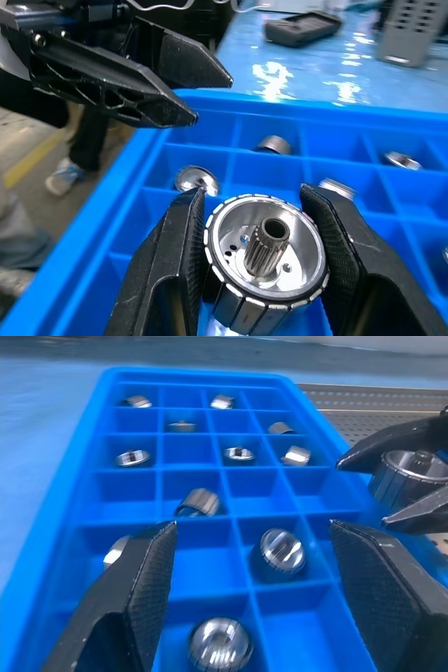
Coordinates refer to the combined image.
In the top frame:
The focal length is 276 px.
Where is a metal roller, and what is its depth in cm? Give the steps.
Position in the image: (266, 260)
Edges: (209, 264), (326, 265)
Span in pixels = √((326 − 209)² + (265 − 264)²) = 117 px
Actual span ≈ 3.1 cm
Depth = focal length × actual span ÷ span in pixels = 276 × 3.1 ÷ 117 = 7.3 cm
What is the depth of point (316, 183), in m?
0.217
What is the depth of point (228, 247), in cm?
8.0
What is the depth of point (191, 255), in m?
0.067
